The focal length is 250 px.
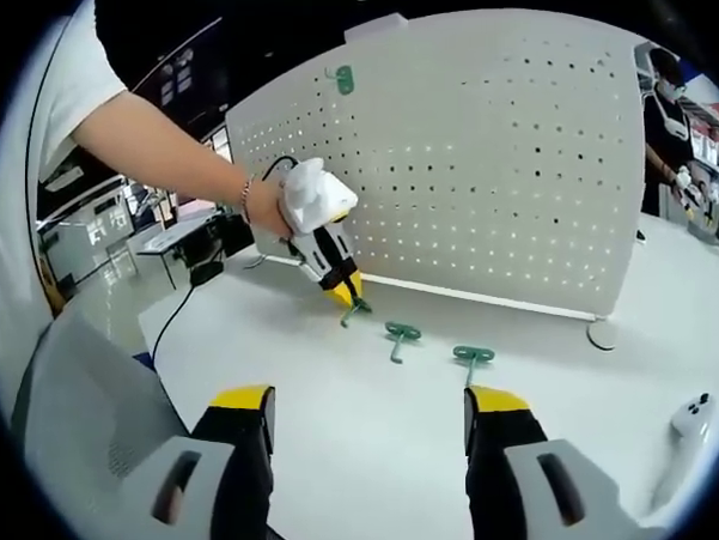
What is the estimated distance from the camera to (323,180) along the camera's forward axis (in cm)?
26.1

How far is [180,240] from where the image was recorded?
1.965 feet

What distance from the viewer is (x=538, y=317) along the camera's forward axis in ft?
0.872

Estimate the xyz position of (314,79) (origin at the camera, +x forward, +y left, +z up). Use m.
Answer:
(0.295, 0.069, 0.284)

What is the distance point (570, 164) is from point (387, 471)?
339 mm

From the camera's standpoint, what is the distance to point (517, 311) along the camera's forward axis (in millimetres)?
286

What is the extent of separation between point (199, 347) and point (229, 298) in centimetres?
14.2

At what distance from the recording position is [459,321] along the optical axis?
0.298 meters

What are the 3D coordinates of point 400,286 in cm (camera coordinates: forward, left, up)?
(39.3, -6.4, -2.6)

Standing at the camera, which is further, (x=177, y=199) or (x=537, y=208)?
(x=177, y=199)

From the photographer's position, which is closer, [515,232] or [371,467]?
[371,467]

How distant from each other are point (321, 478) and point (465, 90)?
399 mm

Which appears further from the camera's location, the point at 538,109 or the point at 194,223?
the point at 194,223

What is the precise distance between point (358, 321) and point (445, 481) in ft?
0.758

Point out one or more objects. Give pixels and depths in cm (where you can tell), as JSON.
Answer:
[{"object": "hook", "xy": [358, 307], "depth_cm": 35.7}, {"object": "white pegboard", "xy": [493, 169], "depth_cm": 23.7}, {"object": "controller", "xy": [690, 422]}]

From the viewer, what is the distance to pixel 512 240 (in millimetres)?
261

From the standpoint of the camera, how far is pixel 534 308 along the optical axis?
27.9 cm

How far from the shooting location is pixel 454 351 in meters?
0.241
